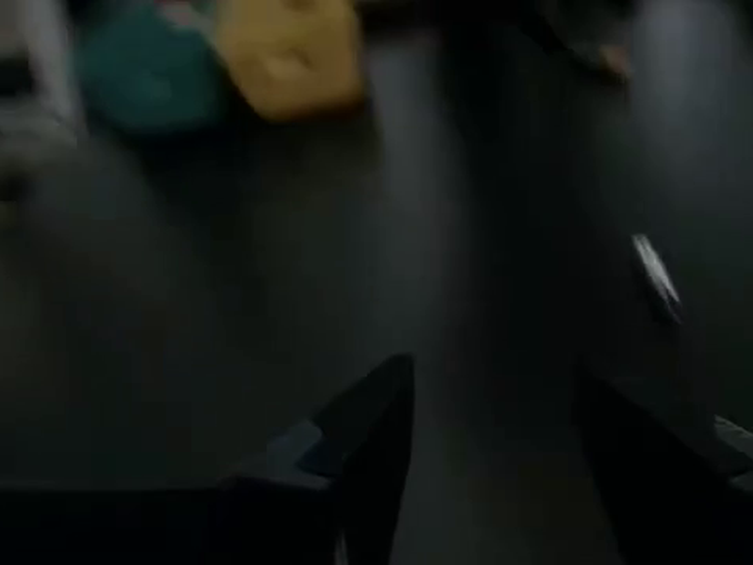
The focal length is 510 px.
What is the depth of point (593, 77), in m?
0.388
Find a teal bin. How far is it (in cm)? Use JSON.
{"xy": [148, 71], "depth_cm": 35.9}
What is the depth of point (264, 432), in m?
0.218
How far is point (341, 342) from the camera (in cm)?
24.6
